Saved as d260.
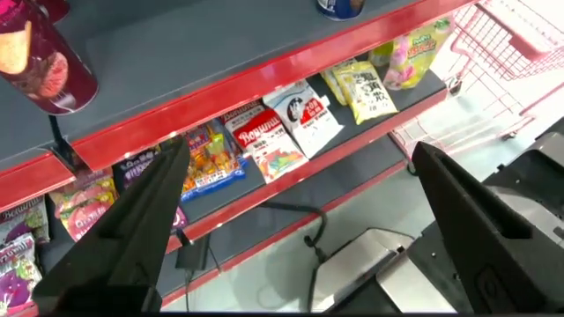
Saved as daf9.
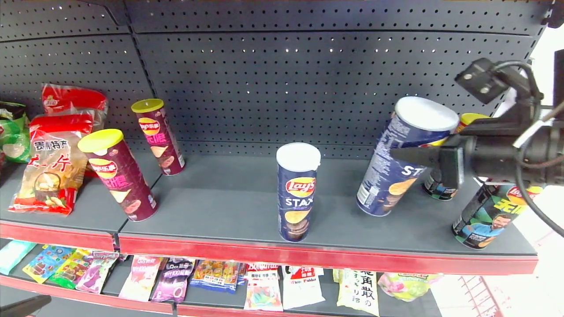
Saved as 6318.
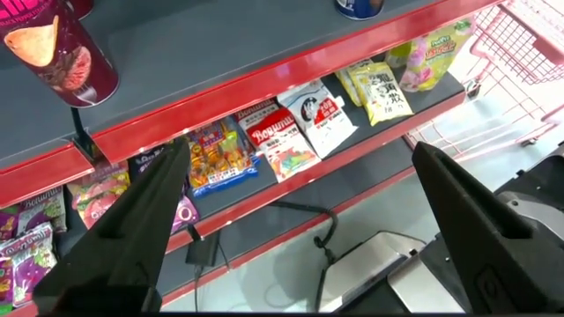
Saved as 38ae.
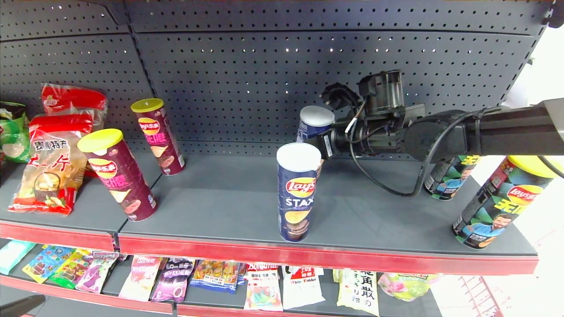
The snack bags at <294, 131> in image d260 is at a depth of 753 millimetres.
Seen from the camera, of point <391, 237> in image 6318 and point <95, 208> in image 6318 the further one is point <391, 237> in image 6318.
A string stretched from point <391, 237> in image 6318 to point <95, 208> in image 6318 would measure 861 millimetres.
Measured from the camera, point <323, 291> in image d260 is 882 millimetres away.
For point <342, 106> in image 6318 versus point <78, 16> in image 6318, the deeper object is point <342, 106> in image 6318.
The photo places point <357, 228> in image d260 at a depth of 1193 millimetres.
